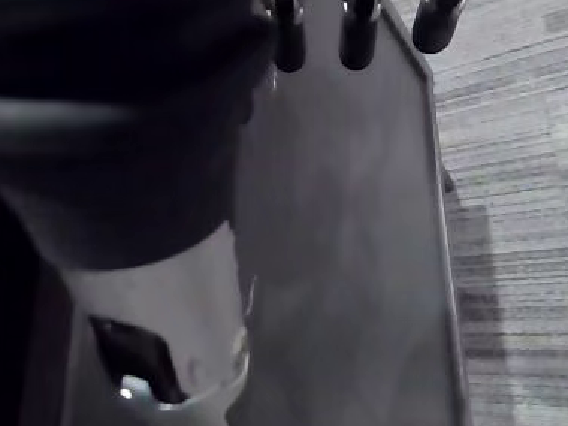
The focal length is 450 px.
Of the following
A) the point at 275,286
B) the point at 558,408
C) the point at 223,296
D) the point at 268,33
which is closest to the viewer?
the point at 268,33

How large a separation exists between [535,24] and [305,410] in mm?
721

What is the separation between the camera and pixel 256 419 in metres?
0.158

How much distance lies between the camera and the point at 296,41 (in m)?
0.161

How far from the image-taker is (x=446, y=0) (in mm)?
136

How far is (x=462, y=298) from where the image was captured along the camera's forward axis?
0.638 m

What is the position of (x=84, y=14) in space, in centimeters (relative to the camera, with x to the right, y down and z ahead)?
(-1.9, -1.9, 4.3)

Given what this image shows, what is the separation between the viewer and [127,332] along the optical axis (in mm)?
75

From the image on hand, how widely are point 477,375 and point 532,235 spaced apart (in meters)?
0.200

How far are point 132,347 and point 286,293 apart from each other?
108 mm

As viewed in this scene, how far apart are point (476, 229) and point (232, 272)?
2.072 feet

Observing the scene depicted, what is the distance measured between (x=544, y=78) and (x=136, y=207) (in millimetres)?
740

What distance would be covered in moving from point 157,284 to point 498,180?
26.29 inches

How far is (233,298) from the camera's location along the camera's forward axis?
8.8cm

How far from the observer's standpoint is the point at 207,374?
8.8 cm

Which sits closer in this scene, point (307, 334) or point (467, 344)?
point (307, 334)

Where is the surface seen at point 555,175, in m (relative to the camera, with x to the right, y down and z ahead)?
(0.370, -0.052, 0.611)

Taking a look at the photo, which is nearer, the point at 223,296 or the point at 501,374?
the point at 223,296

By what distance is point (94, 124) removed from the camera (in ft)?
0.166

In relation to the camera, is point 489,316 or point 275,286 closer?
point 275,286

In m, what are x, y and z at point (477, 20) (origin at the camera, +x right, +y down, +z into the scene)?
(0.321, -0.321, 0.724)

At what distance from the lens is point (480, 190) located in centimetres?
65.8

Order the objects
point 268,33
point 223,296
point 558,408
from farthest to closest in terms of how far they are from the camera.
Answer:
point 558,408
point 223,296
point 268,33
